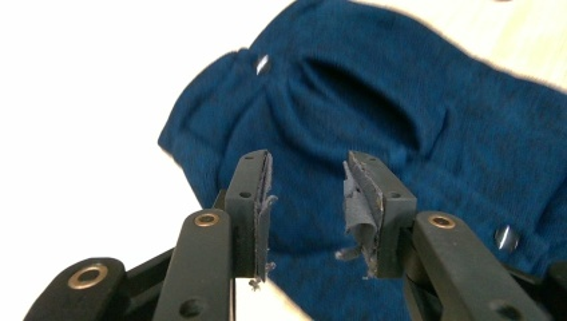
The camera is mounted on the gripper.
1. Measure the width of the snap at (506, 236) from the image.
0.6 in.
